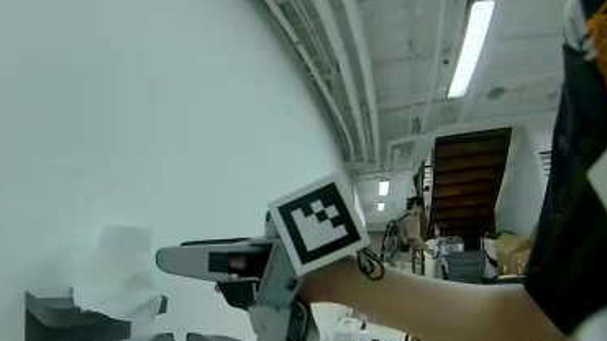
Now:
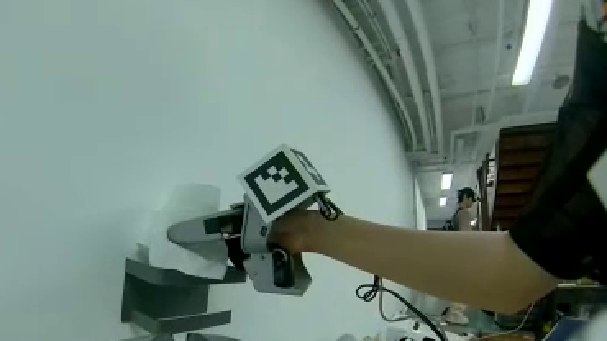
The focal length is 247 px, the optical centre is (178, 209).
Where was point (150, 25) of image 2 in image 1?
[67, 29]
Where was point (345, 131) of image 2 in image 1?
[283, 144]
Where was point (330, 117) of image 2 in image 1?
[268, 130]
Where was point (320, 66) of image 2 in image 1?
[259, 79]
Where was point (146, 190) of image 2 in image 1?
[51, 214]
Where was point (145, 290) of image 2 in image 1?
[47, 330]
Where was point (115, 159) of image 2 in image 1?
[13, 179]
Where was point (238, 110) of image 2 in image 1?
[165, 122]
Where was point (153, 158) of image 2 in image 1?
[60, 176]
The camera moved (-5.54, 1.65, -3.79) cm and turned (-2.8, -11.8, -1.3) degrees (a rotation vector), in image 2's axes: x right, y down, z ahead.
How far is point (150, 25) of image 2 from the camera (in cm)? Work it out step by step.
Match in image 1: (67, 29)
Lens distortion: too large to triangulate
Estimated depth ≈ 39.8 cm
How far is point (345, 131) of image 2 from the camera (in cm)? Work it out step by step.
Match in image 1: (283, 144)
Lens distortion: too large to triangulate
Estimated depth ≈ 94.9 cm
